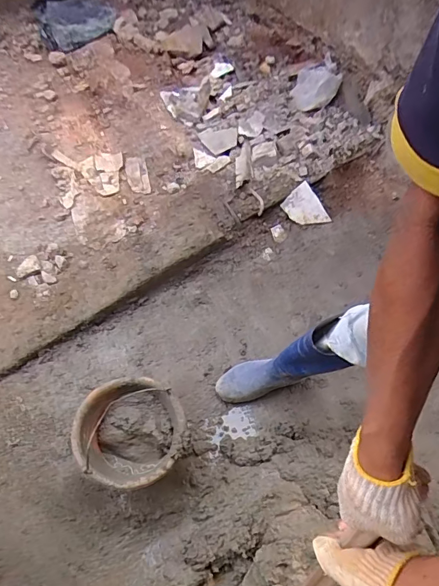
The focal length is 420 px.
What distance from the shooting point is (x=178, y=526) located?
0.944 metres

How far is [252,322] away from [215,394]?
0.250 metres

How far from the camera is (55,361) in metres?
1.194

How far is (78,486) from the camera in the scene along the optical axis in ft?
3.296

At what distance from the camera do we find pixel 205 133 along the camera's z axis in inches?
61.49

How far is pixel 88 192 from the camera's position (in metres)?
1.505

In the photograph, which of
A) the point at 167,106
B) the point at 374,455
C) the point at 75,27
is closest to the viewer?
the point at 374,455

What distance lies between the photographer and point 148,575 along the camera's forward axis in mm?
887

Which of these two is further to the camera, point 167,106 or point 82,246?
point 167,106

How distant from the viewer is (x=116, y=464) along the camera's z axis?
3.198 ft

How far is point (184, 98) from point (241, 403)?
116.2cm

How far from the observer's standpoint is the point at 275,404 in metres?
1.102

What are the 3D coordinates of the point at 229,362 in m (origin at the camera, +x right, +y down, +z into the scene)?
(0.027, 0.202, 1.168)

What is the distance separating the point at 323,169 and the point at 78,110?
950mm

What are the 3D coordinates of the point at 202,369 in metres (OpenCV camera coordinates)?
(-0.048, 0.220, 1.159)

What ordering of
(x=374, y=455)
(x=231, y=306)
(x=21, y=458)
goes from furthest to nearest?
(x=231, y=306)
(x=21, y=458)
(x=374, y=455)

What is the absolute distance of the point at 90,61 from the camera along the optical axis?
6.092 ft

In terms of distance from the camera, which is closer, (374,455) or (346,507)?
(374,455)

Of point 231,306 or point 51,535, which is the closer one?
point 51,535

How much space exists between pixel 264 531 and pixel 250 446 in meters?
0.197

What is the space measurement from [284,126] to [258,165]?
0.712 feet

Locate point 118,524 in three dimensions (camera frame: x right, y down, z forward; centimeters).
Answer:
(-24.8, 56.7, 94.9)

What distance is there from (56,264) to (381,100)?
1.199m
